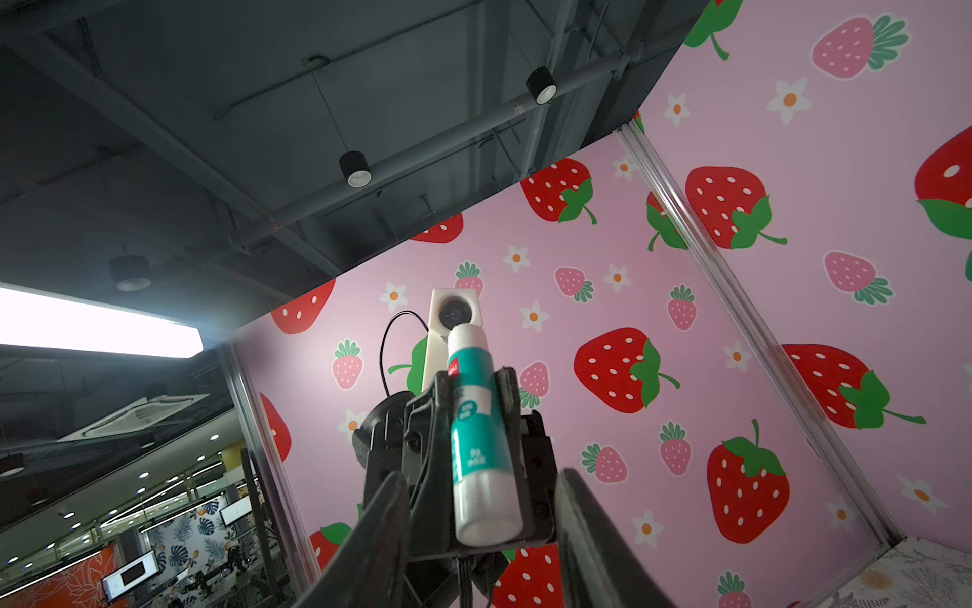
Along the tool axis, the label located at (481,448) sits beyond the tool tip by 1.3cm.
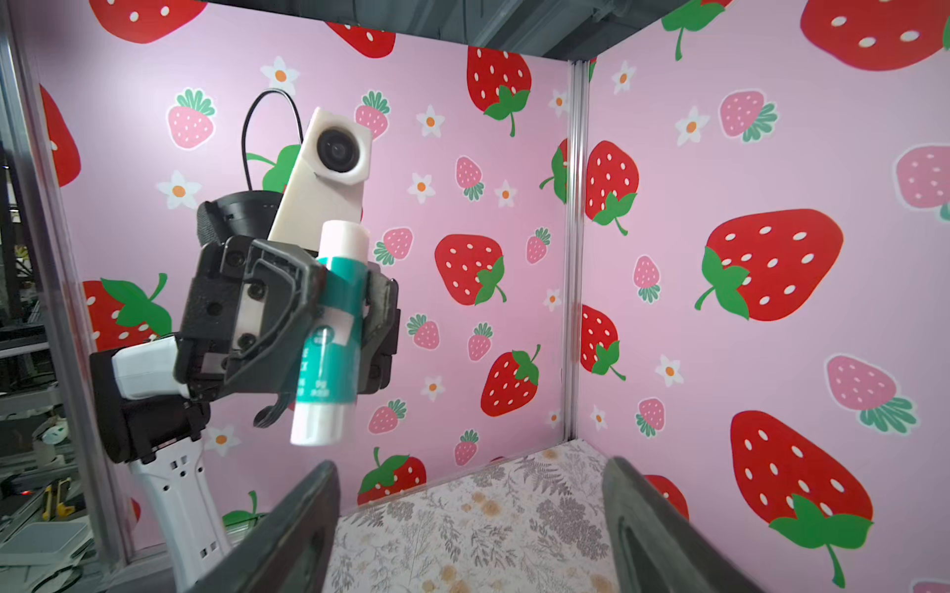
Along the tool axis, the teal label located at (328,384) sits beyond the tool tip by 1.9cm.
